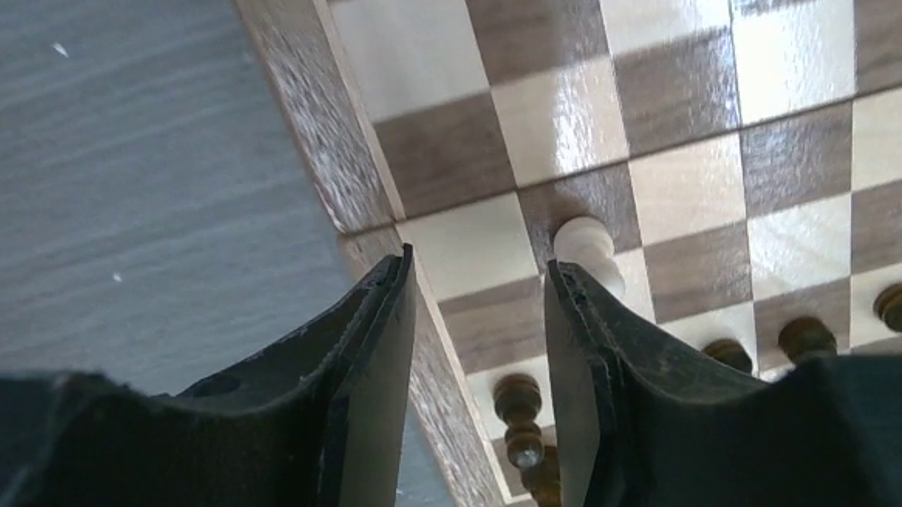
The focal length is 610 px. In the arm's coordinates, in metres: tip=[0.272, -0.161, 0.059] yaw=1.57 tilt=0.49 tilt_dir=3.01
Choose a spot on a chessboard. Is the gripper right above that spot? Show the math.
Chessboard: pixel (717, 53)
Spot straight below the gripper: (478, 238)
Offset right in the image ≈ 0.059 m
Offset up in the image ≈ 0.051 m
Image right, in the arm's axes = (cos(yaw), sin(yaw)) = (cos(1.57), sin(1.57)) = (0.001, 1.000)
Image up, in the arm's axes = (-sin(yaw), cos(yaw)) = (-1.000, 0.001)
Move = offset right * image right + offset up * image up = 0.059 * (0.001, 1.000) + 0.051 * (-1.000, 0.001) = (-0.051, 0.059) m
Goal = tip + move = (0.272, -0.161) + (-0.051, 0.059) = (0.221, -0.102) m
Length of the move = sqrt((-0.051)^2 + 0.059^2) = 0.078 m
Lined up (within 0.02 m)? 0.078 >= 0.02, so no
